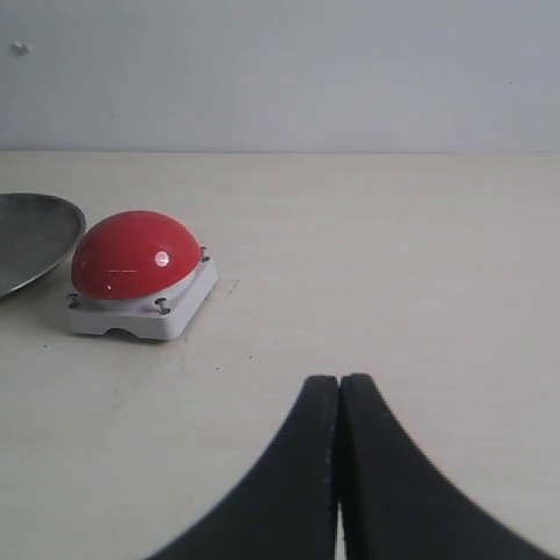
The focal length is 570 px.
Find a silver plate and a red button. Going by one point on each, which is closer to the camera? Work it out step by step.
Silver plate: pixel (16, 236), depth ≈ 54.8 cm
Red button: pixel (137, 253), depth ≈ 39.8 cm
Compare the depths: 39.8 < 54.8
Closer to the camera: red button
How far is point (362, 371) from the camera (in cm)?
37.7
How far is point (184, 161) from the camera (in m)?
0.689
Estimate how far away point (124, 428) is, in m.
0.347
